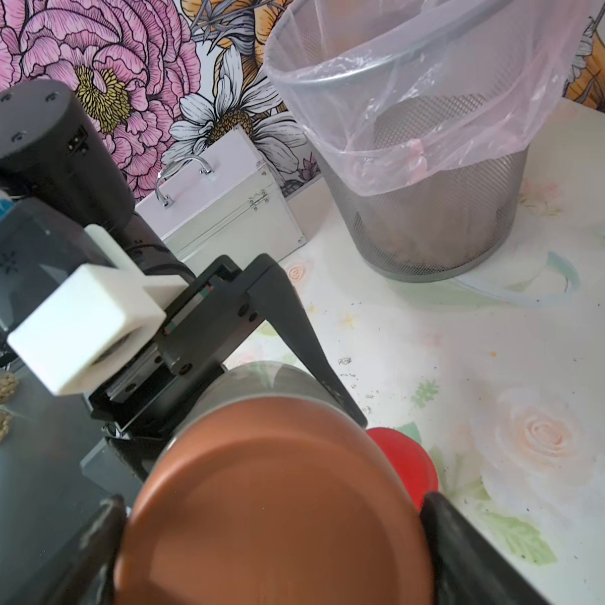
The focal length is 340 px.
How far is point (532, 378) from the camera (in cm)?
35.4
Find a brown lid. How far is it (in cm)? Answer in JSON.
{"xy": [273, 513], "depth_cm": 8.0}
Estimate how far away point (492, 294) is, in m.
0.414
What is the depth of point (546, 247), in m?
0.412
